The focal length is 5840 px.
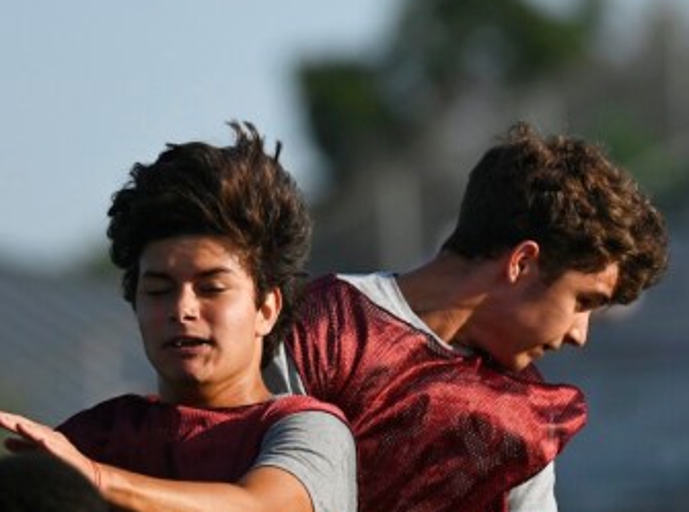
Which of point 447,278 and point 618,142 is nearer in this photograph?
point 447,278

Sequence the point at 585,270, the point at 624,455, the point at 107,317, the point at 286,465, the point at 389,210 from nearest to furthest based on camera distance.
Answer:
the point at 286,465 → the point at 585,270 → the point at 624,455 → the point at 389,210 → the point at 107,317

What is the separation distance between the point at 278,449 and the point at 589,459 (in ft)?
105

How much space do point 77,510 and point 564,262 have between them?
4.65 metres

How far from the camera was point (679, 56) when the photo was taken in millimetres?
51386

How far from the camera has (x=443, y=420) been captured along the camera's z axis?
39.1 ft

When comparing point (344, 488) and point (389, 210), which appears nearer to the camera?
point (344, 488)

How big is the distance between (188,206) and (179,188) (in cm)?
6

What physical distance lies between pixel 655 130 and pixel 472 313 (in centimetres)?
3978

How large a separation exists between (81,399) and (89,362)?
4.39 ft

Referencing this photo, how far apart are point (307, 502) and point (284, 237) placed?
79 cm

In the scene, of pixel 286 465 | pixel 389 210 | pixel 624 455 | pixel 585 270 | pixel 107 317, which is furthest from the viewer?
pixel 107 317

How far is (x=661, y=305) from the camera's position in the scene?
48.4 metres

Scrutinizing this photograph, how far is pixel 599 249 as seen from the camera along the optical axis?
474 inches

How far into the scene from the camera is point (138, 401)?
10594 mm

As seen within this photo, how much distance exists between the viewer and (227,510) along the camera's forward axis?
936 cm

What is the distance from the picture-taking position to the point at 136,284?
412 inches

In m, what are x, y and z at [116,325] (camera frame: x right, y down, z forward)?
(-2.56, 0.78, 65.49)

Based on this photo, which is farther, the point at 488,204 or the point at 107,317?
the point at 107,317

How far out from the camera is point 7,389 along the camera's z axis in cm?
4815

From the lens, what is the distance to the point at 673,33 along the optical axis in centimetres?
5151

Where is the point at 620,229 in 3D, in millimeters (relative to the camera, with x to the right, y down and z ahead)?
(568, -55, 12052)

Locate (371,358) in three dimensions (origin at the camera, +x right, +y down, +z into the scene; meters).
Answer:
(0.05, 0.21, 11.82)
